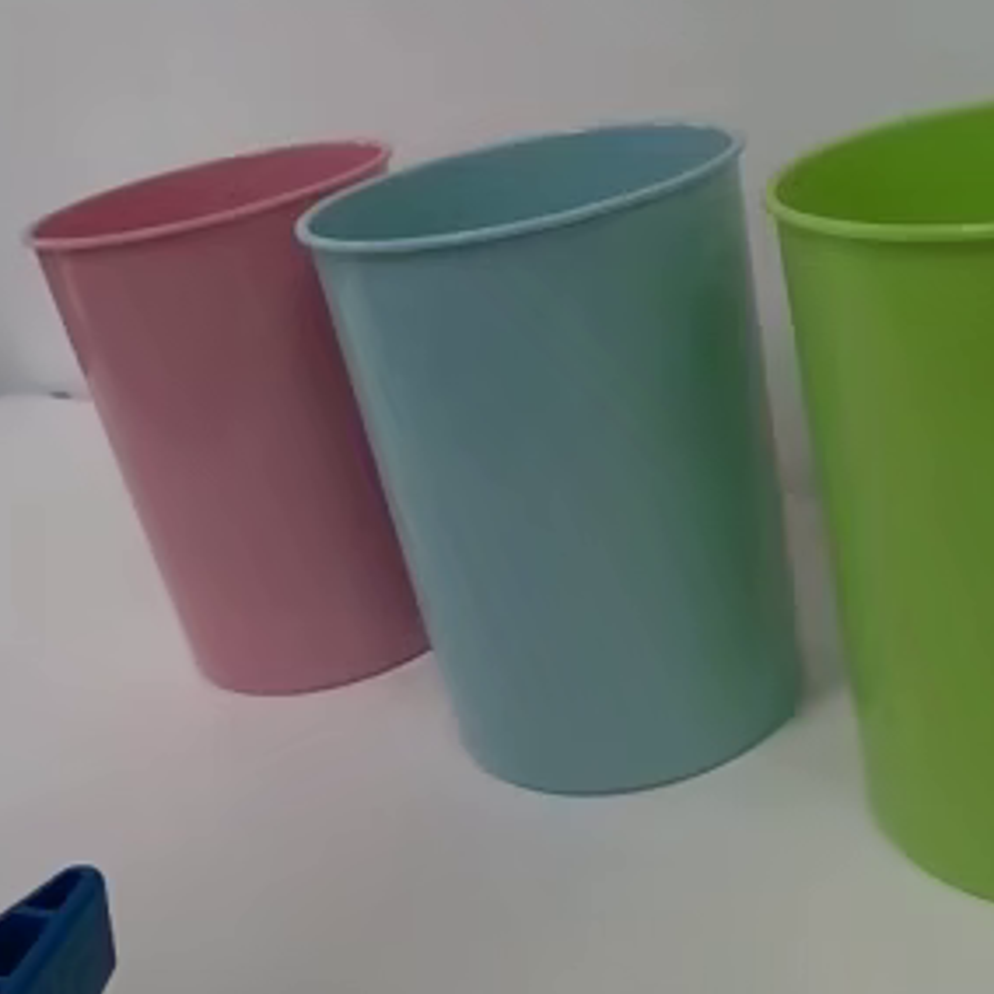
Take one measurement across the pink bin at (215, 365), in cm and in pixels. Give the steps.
Physical span ~ 26.4 cm
Opposite edges: (206, 166), (247, 690)
Span in pixels = sqrt((247 - 206)**2 + (690 - 166)**2) = 526 px
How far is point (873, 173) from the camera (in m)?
0.464
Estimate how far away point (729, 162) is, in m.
0.468
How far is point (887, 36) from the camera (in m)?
0.590
